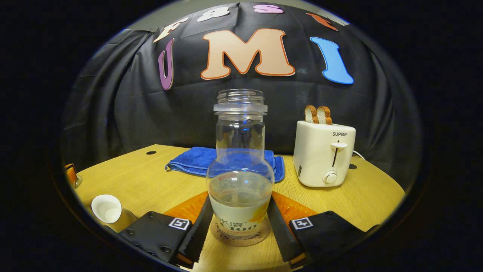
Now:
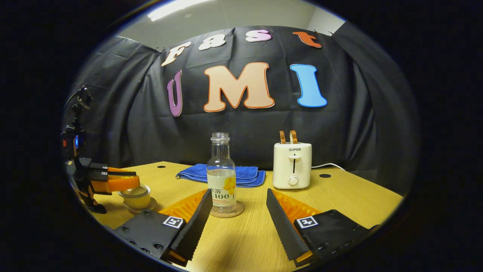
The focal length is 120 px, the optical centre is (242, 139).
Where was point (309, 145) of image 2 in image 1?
[353, 129]
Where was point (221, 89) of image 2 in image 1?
[224, 53]
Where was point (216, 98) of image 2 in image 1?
[218, 63]
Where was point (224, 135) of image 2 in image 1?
[250, 99]
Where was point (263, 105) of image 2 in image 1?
[280, 73]
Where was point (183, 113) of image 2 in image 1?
[175, 85]
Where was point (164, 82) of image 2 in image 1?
[155, 56]
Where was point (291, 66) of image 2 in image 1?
[311, 38]
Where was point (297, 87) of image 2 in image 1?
[320, 58]
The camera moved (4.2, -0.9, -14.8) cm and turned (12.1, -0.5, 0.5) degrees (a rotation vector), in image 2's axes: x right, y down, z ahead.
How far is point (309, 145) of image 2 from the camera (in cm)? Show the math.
Match in image 1: (353, 129)
Lens distortion: too large to triangulate
Depth by eye ≈ 32.0 cm
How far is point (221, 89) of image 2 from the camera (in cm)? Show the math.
Match in image 1: (224, 53)
Lens distortion: too large to triangulate
Depth by eye ≈ 60.3 cm
